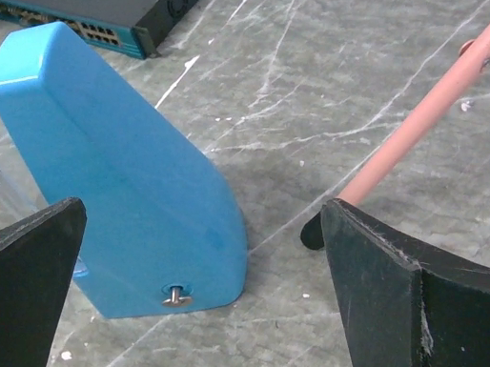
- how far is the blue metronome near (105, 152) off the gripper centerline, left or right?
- From here, 1.7 inches left.
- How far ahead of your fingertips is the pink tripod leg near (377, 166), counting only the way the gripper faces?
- Roughly 2.8 inches ahead of the tips.
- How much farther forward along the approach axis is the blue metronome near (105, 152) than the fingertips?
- 1.4 inches in the pointing direction.
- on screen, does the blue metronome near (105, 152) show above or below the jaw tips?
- The blue metronome near (105, 152) appears above the jaw tips in the photo.
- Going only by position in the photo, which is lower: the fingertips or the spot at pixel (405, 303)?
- The spot at pixel (405, 303) is lower in the photo.
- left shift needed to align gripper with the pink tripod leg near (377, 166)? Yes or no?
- no
